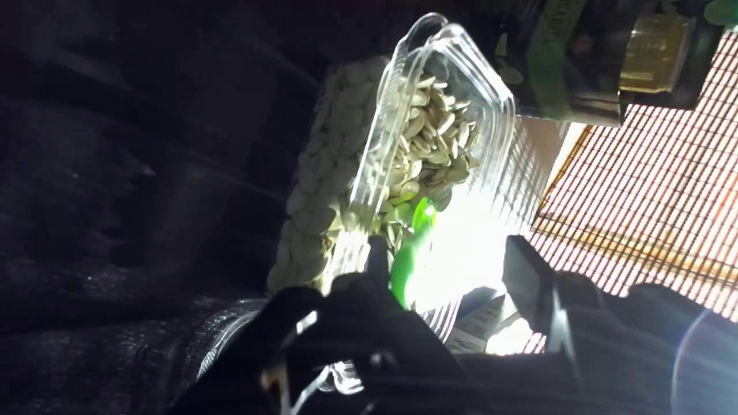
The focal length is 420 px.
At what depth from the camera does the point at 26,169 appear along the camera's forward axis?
0.449 feet

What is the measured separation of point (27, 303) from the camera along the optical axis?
0.484 ft

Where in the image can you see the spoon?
(404, 270)

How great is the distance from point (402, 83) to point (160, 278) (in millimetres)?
136

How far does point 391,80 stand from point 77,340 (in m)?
0.162

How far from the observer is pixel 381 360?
3.93 inches

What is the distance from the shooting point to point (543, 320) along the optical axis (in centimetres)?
13.6

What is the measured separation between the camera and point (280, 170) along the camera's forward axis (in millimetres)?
224

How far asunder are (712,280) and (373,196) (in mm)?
1248

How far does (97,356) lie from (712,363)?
206 mm

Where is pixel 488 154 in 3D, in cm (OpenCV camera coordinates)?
(7.8, -3.8, 28.3)

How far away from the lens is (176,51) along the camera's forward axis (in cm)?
16.4

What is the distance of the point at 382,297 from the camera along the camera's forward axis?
117mm

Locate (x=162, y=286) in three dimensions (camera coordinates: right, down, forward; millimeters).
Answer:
(-92, 33, 187)

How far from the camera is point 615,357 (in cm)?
8.6

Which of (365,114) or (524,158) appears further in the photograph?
(524,158)

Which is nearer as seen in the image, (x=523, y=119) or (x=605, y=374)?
(x=605, y=374)
